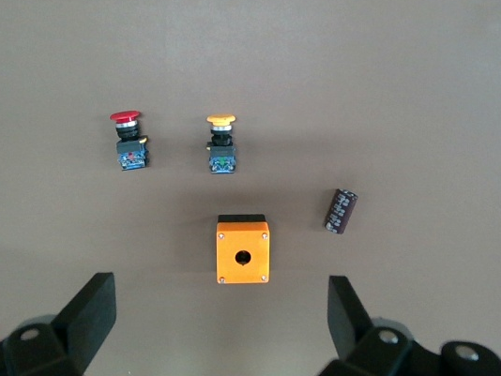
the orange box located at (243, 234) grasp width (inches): 2.8
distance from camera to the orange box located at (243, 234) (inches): 19.2
